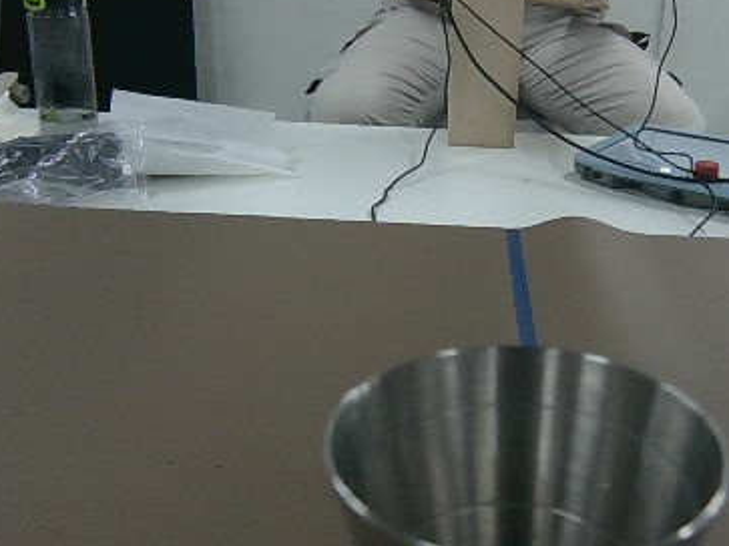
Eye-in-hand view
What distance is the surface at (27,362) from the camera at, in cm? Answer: 50.5 centimeters
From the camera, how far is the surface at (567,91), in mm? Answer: 1556 millimeters
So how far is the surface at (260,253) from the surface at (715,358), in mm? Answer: 305 millimeters
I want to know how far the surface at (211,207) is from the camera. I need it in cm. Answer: 103.9 centimeters
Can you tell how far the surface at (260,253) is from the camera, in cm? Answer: 64.5 centimeters
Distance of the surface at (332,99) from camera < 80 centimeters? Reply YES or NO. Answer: NO
